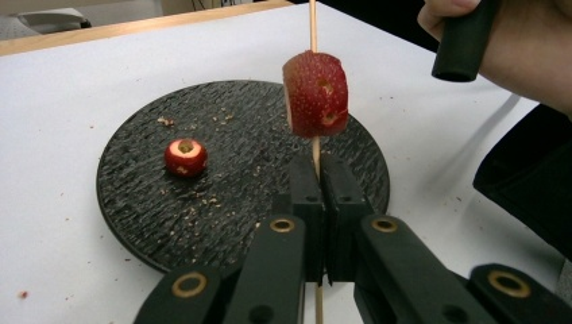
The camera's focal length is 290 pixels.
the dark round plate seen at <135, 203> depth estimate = 183 mm
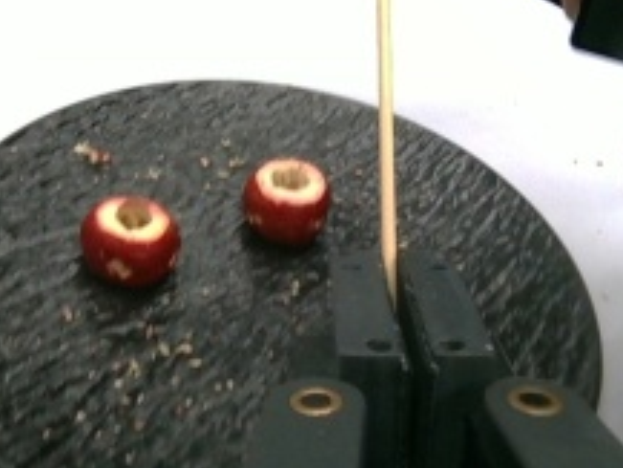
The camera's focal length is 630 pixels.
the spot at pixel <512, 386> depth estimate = 72 mm
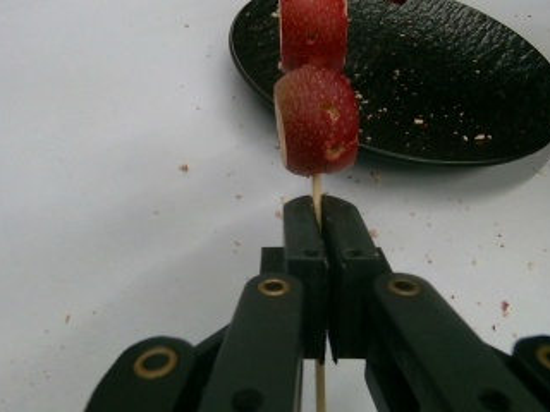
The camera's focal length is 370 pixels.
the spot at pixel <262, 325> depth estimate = 61 mm
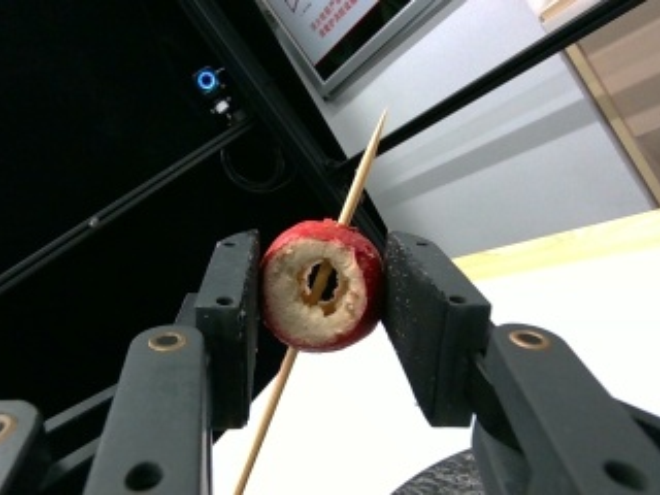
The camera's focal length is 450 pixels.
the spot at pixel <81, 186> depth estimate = 1225 mm
